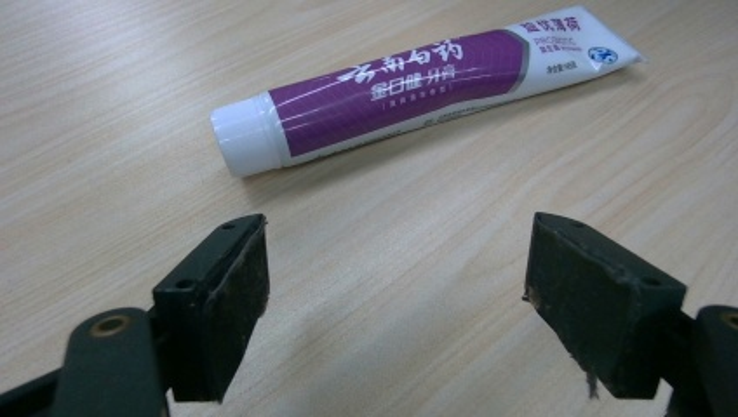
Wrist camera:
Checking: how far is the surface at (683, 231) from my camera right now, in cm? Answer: 14.3 cm.
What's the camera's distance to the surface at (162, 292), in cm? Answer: 6.2 cm.
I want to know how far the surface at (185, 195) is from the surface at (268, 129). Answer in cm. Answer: 4.8 cm.
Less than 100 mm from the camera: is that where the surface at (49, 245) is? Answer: Nope.
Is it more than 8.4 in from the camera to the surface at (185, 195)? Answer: Nope.
